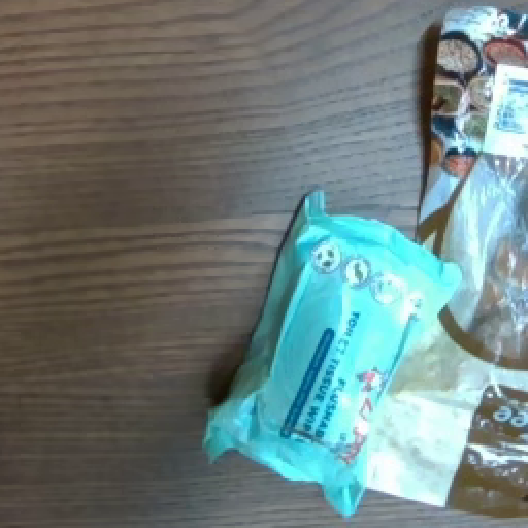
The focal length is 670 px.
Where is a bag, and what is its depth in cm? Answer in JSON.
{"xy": [359, 291], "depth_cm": 29.4}
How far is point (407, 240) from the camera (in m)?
0.303
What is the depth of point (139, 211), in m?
0.317
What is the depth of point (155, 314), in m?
0.315
